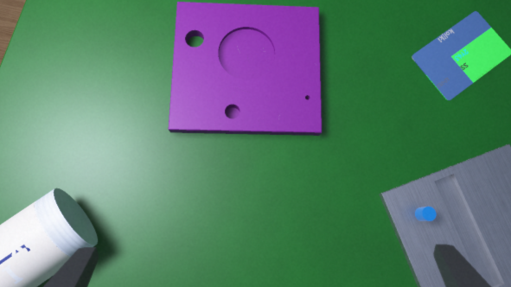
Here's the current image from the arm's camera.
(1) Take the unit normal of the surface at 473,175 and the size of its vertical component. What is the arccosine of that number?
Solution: 0 deg
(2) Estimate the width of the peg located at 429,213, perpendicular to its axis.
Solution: 1.2 cm
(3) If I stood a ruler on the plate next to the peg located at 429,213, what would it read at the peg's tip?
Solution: 1.5 cm
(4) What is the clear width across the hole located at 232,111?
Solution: 1.3 cm
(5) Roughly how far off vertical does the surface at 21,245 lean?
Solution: 88 deg
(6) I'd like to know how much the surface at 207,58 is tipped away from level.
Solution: 0 deg
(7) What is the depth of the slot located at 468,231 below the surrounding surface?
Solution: 0.5 cm
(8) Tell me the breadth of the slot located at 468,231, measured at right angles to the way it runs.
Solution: 1.9 cm
